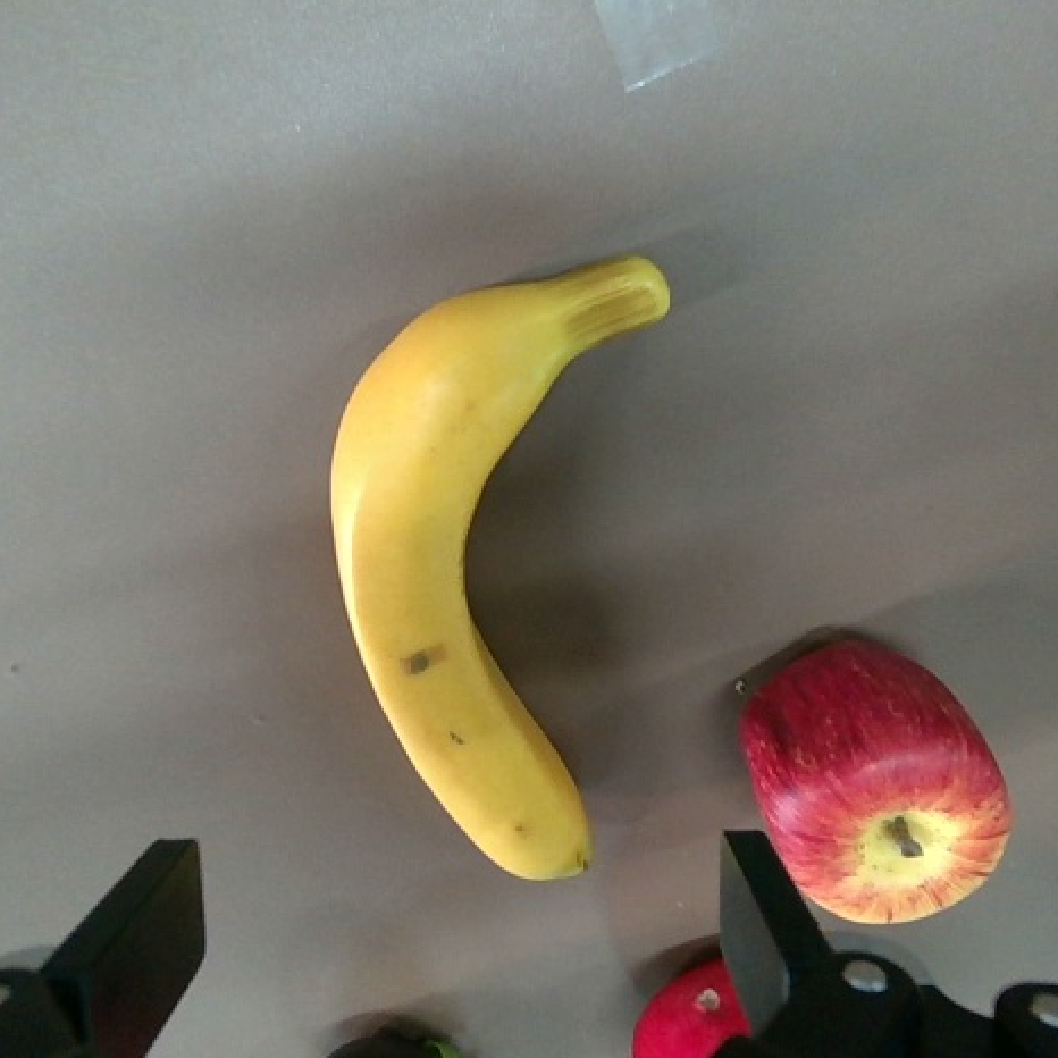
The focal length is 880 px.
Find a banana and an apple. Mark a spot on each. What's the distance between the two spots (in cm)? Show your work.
Banana: at (462, 378), depth ~ 17.0 cm
Apple: at (882, 791), depth ~ 20.0 cm
Difference in the image plane ~ 13.0 cm
Depth difference = 20.0 - 17.0 = 3.0 cm
Distance = sqrt(difference in the image plane**2 + depth difference**2) = sqrt(13.0**2 + 3.0**2) = 13.3 cm
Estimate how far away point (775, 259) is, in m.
0.193
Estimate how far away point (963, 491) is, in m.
0.217
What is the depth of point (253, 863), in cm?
28.0
